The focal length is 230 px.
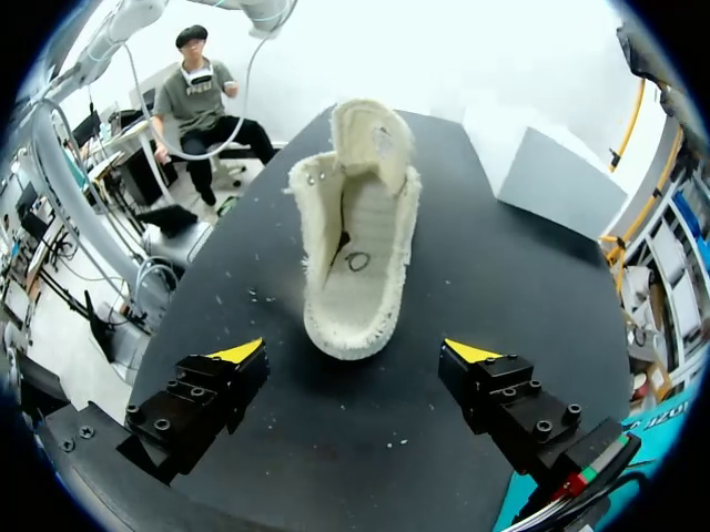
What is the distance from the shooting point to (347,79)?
114.6 centimetres

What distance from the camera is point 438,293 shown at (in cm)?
22.3

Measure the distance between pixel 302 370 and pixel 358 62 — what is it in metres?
1.57

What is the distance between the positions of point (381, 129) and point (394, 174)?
0.04 meters

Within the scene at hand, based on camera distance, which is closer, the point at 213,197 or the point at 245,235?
the point at 245,235

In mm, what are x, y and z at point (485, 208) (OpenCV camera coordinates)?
(193, -82, 310)

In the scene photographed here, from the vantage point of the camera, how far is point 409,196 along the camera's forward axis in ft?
0.52

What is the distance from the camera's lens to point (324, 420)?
15.1cm

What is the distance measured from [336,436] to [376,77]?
1600 mm

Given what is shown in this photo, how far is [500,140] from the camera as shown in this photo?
0.31 m

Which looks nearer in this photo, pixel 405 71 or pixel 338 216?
pixel 338 216

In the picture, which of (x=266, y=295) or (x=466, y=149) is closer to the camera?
(x=266, y=295)

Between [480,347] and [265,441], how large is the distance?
0.676 feet

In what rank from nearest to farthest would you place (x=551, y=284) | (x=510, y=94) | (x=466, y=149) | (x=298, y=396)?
(x=298, y=396) < (x=551, y=284) < (x=466, y=149) < (x=510, y=94)

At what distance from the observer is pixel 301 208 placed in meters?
0.17

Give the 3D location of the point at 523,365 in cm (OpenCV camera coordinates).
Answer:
(6.2, 3.8, 6.5)

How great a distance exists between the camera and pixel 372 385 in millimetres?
170

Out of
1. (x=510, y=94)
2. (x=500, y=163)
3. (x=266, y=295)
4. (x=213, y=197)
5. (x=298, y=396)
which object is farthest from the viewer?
(x=213, y=197)

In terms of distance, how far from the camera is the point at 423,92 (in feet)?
3.67

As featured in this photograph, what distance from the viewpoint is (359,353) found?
0.499ft

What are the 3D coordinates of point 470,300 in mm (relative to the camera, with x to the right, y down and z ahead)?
(117, 39, 219)

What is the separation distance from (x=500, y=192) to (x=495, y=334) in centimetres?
24.1

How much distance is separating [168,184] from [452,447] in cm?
242.0
